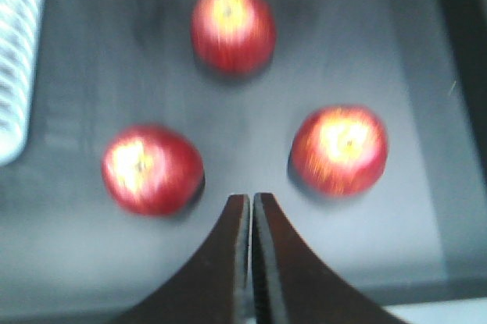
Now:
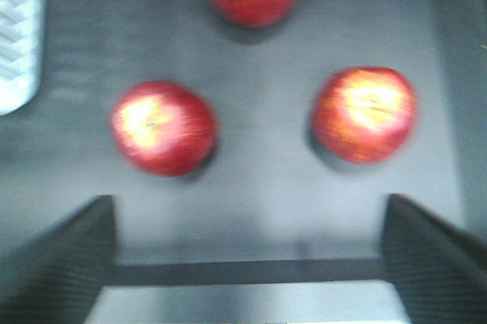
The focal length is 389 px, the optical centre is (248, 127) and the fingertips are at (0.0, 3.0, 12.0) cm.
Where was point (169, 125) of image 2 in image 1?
[156, 167]
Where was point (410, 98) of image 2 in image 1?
[380, 134]
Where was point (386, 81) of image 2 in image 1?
[357, 119]
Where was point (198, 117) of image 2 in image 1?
[183, 158]
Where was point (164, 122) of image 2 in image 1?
[151, 165]
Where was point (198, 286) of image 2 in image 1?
out of view
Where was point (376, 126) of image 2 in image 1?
[351, 161]
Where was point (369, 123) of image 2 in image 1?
[344, 158]
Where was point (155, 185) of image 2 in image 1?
[143, 226]
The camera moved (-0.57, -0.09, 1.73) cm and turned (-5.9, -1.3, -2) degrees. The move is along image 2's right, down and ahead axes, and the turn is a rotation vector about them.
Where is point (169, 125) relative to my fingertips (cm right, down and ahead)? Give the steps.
In image 1: (156, 167)
Lens distortion: small
Without the rotation = (156, 167) rotated by (5.9, 1.3, 2) degrees = (165, 124)
Parallax in x = 165 - 169 = -4 px, too small to triangulate
Estimated depth ≈ 25.8 cm
Right of the camera = (x - centre x) * depth / focal length = (169 - 248) * 25.8 / 389 = -5.2 cm
Down from the camera = (y - centre y) * depth / focal length = (125 - 127) * 25.8 / 389 = -0.1 cm
From the fingertips = (right, down, depth) - fingertips = (-5.2, -0.1, 25.8) - (0.0, 3.0, 12.0) = (-5.2, -3.1, 13.8) cm
If I closed now, would that point be between the fingertips? no
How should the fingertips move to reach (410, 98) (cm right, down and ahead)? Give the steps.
In image 1: (380, 134)
Lens distortion: small
Without the rotation = (380, 134) rotated by (5.9, 1.3, 2) degrees = (391, 99)
Parallax in x = 391 - 410 = -19 px
Pixels from centre = 391 - 248 = 143 px
Depth = (focal length * move right - pixels from centre * move ahead) / parallax = (389 * (-0.57) - 143 * 1.73) / (-19) = (-221.73 - 247.39) / (-19) = -469.12 / (-19) = 24.7 cm
Right of the camera = (x - centre x) * depth / focal length = (410 - 248) * 24.7 / 389 = 10.3 cm
Down from the camera = (y - centre y) * depth / focal length = (98 - 127) * 24.7 / 389 = -1.8 cm
From the fingertips = (right, down, depth) - fingertips = (10.3, -1.8, 24.7) - (0.0, 3.0, 12.0) = (10.3, -4.8, 12.7) cm
If I closed now, would that point be between the fingertips? no
